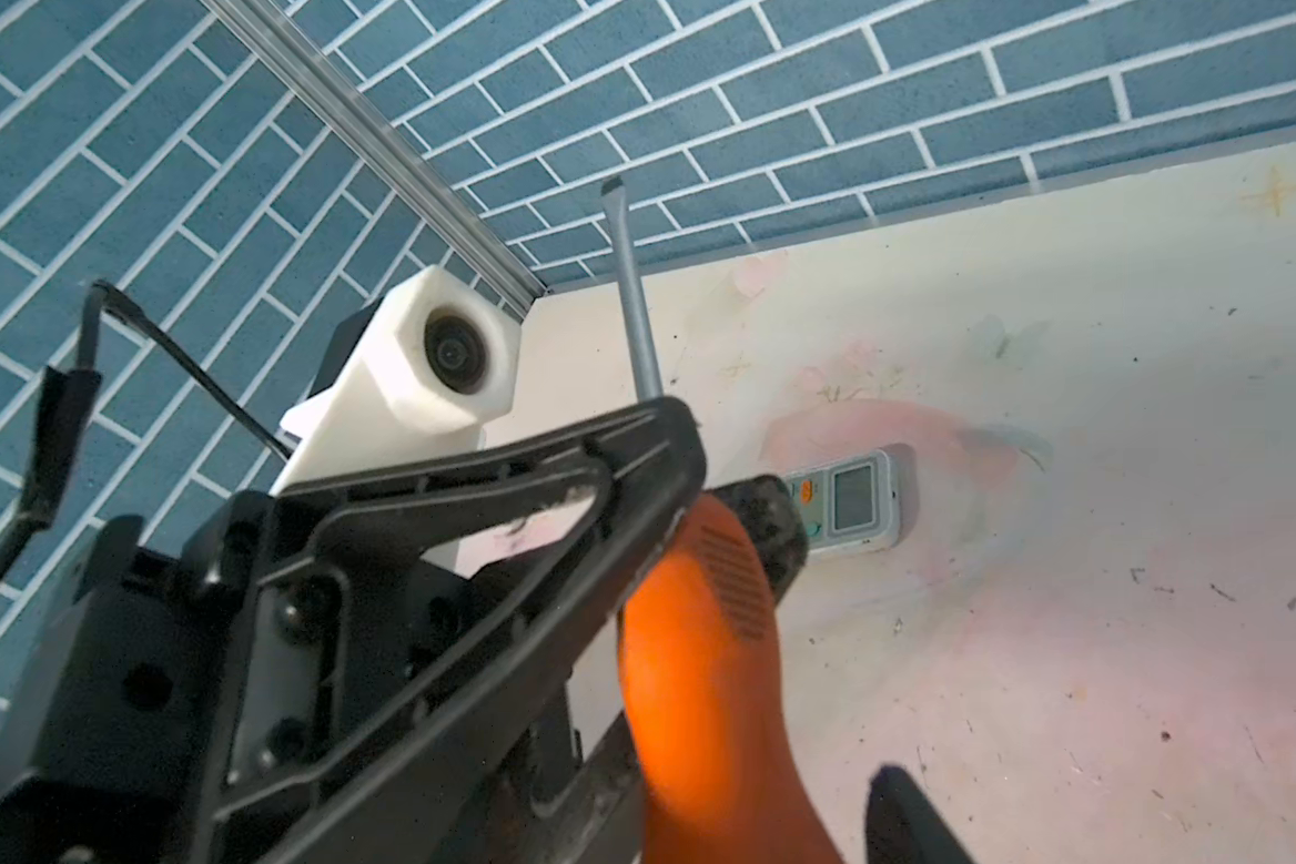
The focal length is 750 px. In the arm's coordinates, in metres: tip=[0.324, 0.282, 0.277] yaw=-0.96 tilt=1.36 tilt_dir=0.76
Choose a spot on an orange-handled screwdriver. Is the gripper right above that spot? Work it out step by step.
Orange-handled screwdriver: pixel (714, 661)
Where the gripper would land: (672, 810)
Error right in the image ≈ 0.015 m
Error up in the image ≈ 0.008 m
Image right, in the arm's axes = (cos(yaw), sin(yaw)) = (cos(-0.96), sin(-0.96)) = (0.574, -0.819)
Image up, in the arm's axes = (-sin(yaw), cos(yaw)) = (0.819, 0.574)
Move = error right · image right + error up · image up = 0.015 · (0.574, -0.819) + 0.008 · (0.819, 0.574) = (0.015, -0.008) m
Target = tip + move = (0.324, 0.282) + (0.015, -0.008) = (0.339, 0.274) m
Distance to move = √(0.015² + (-0.008)²) = 0.017 m
Lined up (within 0.02 m)? 0.017 < 0.02, so yes
